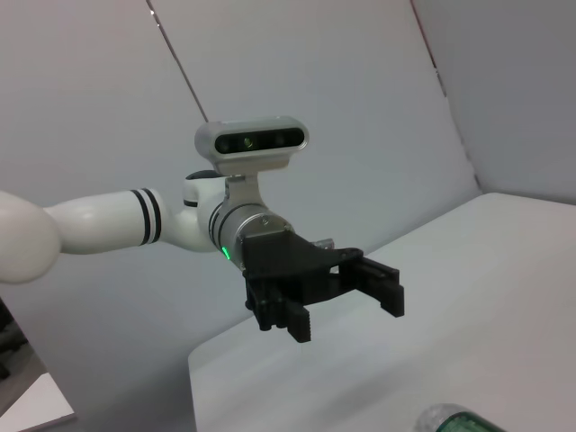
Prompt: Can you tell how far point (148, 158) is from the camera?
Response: ~828 millimeters

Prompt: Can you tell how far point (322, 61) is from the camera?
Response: ~887 millimeters

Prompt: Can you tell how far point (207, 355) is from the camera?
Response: ~844 millimeters

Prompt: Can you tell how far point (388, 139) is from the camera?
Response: ~944 millimeters

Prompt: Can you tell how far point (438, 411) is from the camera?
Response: ~416 millimeters

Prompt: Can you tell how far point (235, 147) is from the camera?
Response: ~440 millimeters

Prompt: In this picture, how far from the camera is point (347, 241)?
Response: ~950 millimeters

